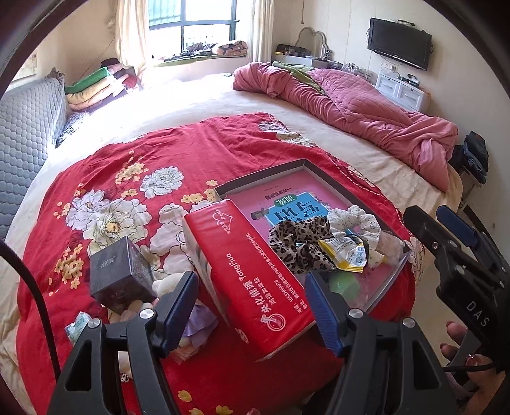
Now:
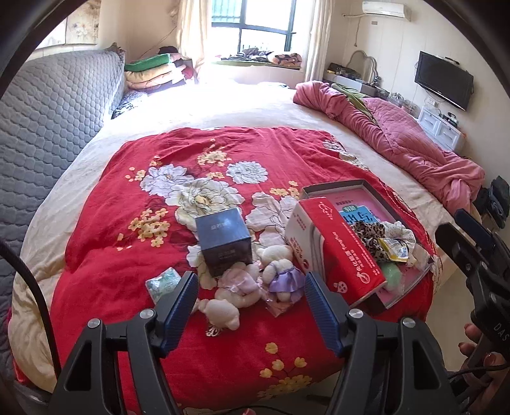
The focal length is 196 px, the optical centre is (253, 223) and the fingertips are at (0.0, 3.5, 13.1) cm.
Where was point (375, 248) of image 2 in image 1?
[311, 258]
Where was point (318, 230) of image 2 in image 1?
[204, 255]
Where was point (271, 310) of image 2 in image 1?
[173, 356]
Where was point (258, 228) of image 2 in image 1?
[163, 251]
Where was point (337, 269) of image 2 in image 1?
[233, 312]
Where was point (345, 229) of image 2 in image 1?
[250, 244]
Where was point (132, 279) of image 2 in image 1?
[60, 325]
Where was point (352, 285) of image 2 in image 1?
[253, 337]
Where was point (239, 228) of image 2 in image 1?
[124, 263]
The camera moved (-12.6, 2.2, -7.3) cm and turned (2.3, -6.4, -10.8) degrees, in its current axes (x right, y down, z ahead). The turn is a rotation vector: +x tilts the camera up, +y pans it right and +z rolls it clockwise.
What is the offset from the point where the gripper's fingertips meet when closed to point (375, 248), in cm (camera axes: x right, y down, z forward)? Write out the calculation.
Match in image 1: (311, 258)
Lens distortion: too large to triangulate
Depth by eye ≈ 28.9 cm
Right of the camera ≈ 21.1 cm
Down from the camera ≈ 4.4 cm
Offset = (right, down, depth) - fingertips = (21.1, 4.4, 28.9) - (0.0, 3.5, 13.1) = (21.1, 0.9, 15.8) cm
Between the fingers? no
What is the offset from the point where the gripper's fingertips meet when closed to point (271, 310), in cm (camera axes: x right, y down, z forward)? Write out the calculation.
Match in image 1: (173, 356)
Lens distortion: too large to triangulate
Depth by eye ≈ 26.0 cm
Right of the camera ≈ 2.6 cm
Down from the camera ≈ 12.5 cm
Offset = (right, down, depth) - fingertips = (2.6, 12.5, 26.0) - (0.0, 3.5, 13.1) = (2.6, 9.0, 12.9) cm
Between the fingers? no
